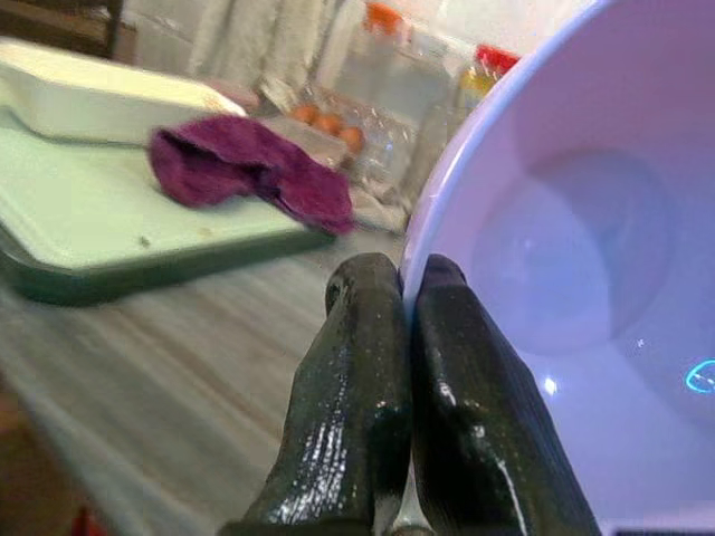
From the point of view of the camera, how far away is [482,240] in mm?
121

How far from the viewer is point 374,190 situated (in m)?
0.582

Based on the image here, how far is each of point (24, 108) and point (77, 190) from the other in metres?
0.136

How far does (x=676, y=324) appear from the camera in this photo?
0.139 metres

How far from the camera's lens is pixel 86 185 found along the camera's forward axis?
327mm

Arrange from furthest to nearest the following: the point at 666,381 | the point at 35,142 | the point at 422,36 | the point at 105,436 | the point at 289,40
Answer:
the point at 289,40, the point at 422,36, the point at 35,142, the point at 105,436, the point at 666,381

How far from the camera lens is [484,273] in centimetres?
12.3

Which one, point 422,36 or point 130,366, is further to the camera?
point 422,36

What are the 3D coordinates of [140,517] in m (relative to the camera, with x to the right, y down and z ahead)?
(-0.084, 0.099, 0.173)

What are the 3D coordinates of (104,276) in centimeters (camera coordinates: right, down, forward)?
(-14.1, 0.9, 24.8)

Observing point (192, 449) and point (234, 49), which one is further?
point (234, 49)

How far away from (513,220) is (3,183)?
1.051 ft

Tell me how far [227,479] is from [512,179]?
0.171m

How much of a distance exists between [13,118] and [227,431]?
13.58 inches

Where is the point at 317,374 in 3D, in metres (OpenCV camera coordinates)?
(-0.006, 0.016, 0.062)

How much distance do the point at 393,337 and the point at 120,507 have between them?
170 mm

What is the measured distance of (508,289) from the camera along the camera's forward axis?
0.127 meters

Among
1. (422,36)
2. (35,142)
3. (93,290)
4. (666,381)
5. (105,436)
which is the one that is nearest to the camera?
(666,381)

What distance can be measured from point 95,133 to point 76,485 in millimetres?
311

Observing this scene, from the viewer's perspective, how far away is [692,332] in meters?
0.137

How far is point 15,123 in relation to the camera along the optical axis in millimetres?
372

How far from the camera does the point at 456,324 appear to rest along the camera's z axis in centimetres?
6.7

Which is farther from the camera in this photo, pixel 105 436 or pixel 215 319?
pixel 215 319
